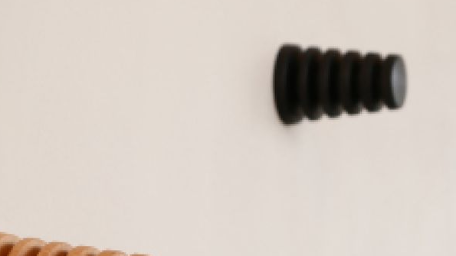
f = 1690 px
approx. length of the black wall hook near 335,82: 14 cm
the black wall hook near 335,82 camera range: 175 cm
